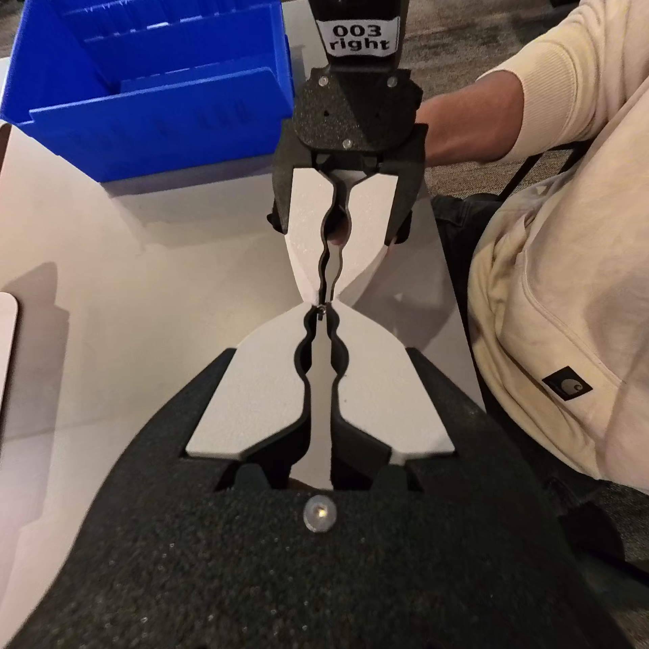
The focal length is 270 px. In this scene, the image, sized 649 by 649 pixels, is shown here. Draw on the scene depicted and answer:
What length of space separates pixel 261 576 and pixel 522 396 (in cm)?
44.4

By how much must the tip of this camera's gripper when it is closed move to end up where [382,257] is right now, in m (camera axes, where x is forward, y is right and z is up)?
(0.019, 0.036, 0.031)

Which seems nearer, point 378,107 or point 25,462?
point 378,107

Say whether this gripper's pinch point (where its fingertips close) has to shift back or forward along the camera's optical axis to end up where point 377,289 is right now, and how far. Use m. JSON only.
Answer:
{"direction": "forward", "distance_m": 0.157}

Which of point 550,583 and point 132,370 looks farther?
point 132,370

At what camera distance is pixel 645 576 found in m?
0.61

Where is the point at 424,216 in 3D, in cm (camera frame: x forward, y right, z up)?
(31.9, 11.7, 12.7)

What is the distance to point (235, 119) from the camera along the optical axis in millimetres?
303

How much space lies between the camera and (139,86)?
41.6 cm

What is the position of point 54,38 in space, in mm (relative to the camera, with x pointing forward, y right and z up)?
(340, -336, 357)

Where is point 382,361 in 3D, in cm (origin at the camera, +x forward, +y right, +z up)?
(9.0, 1.9, -1.2)

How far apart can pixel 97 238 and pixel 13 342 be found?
0.507ft

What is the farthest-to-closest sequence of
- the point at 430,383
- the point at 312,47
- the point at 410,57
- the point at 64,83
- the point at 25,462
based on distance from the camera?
the point at 410,57 → the point at 312,47 → the point at 64,83 → the point at 25,462 → the point at 430,383

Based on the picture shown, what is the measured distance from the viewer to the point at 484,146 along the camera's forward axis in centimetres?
28.2

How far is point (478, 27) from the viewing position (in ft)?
4.54

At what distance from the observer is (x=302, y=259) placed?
165 millimetres

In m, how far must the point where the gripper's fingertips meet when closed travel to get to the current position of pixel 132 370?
0.27

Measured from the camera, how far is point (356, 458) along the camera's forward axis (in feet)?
0.23

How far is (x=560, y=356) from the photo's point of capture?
332mm

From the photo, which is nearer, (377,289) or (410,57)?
(377,289)

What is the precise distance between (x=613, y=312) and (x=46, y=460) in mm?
599

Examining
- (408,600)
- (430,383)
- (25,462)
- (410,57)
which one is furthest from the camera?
(410,57)

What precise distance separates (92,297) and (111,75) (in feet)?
1.16

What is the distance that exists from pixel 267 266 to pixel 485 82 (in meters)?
0.28

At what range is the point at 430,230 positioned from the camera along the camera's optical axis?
0.31 metres

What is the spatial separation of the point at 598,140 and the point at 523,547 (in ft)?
1.33

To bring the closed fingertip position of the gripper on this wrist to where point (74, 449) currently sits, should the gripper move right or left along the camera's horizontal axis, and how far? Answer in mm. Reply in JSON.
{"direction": "left", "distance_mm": 257}
